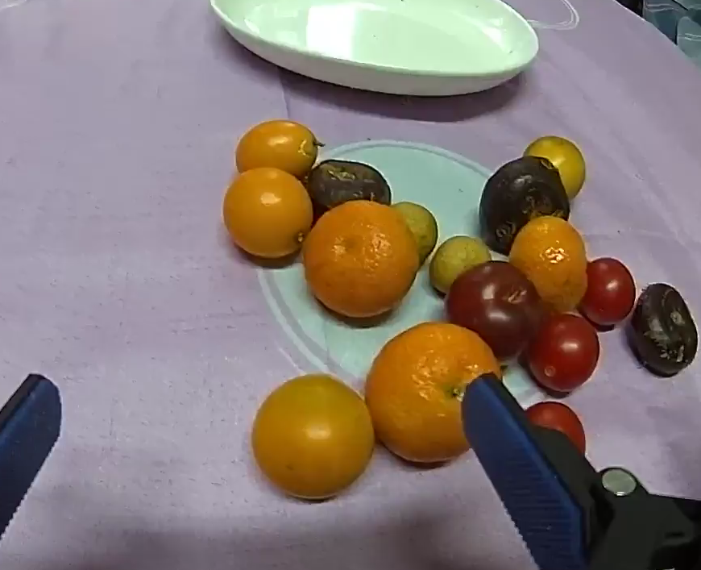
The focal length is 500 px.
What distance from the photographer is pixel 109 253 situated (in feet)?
0.639

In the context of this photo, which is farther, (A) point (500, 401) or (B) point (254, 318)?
(B) point (254, 318)

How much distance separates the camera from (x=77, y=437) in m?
0.146

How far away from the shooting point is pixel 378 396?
14.9cm

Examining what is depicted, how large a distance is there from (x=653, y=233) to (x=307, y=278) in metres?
0.213

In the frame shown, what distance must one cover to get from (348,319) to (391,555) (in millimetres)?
91

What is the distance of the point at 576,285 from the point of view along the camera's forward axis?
189 mm

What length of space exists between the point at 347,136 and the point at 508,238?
107 mm

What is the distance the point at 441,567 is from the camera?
0.141m

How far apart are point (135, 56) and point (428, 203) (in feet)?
0.736

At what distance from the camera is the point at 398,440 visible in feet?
0.479

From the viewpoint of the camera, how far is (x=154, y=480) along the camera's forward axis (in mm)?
144

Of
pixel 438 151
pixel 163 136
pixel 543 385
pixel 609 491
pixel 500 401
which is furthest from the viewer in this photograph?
pixel 438 151

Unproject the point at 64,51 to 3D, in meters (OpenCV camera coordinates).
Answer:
(-0.205, -0.171, 0.290)

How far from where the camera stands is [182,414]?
0.160 metres

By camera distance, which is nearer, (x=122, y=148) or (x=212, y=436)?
(x=212, y=436)

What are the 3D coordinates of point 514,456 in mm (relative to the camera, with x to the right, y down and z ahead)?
(33, 34, 90)
